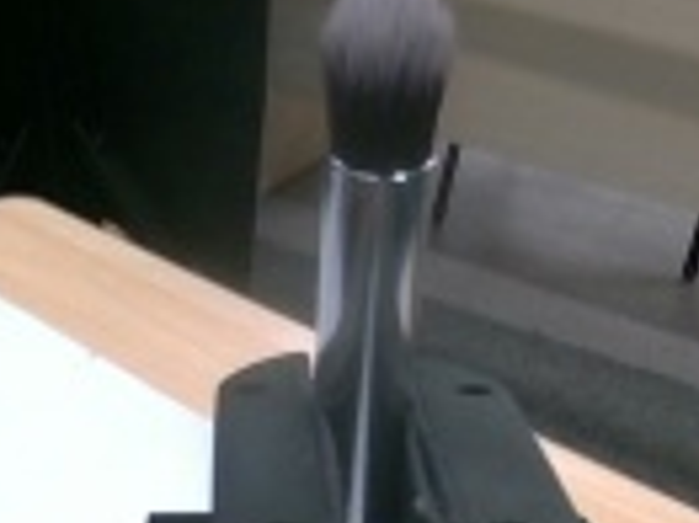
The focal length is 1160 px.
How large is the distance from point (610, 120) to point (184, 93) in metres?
0.55

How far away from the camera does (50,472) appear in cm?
42.9

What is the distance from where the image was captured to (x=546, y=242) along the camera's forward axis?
77.15 inches

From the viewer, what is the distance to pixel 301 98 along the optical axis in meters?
1.83

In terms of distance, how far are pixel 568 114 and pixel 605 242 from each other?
0.44 m

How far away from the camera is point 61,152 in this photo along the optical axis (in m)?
1.44

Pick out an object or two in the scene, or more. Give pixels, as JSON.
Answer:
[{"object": "makeup brush", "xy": [381, 253]}]

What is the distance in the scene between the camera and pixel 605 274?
1.87m

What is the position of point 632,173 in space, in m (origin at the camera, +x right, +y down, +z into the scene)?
(0.360, -0.109, 1.548)

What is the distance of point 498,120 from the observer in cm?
163.4

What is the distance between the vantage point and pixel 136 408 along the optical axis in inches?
18.27

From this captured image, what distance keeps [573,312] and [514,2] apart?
1.609 ft

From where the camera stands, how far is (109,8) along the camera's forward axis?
135.5 centimetres

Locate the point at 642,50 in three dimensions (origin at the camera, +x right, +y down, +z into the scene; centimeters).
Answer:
(35.2, -25.1, 147.2)
